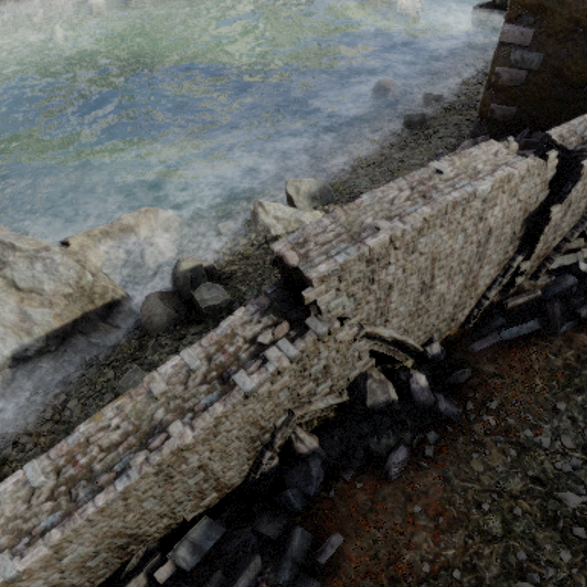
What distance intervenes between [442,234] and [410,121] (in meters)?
11.0

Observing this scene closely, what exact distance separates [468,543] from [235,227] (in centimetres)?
983

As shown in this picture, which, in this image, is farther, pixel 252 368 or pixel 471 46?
pixel 471 46

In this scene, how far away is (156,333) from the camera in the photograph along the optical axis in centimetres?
1032

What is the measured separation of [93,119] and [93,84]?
8.94 feet

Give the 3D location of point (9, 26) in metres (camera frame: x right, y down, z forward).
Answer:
(-13.65, -12.67, 25.20)

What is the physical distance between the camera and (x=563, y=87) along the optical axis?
12190mm

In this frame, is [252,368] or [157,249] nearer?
[252,368]

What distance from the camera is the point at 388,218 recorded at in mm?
6084

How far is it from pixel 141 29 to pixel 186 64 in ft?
13.5

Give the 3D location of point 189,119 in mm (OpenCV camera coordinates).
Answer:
(-4261, -7029, 21046)

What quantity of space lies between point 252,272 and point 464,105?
10.2 meters

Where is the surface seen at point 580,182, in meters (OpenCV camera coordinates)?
(4.28, -1.62, 7.46)

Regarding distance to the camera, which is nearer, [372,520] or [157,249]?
[372,520]

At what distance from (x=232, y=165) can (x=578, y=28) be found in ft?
35.3

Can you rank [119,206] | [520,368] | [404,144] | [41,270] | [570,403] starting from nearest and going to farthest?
[570,403]
[520,368]
[41,270]
[404,144]
[119,206]

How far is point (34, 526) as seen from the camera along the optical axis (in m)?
4.77

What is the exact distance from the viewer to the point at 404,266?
632cm

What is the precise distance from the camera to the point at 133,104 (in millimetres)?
21978

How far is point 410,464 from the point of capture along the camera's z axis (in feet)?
22.0

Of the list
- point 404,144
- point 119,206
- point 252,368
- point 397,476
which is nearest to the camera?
point 252,368

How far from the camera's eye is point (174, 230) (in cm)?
1413

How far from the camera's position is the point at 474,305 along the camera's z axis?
8270mm
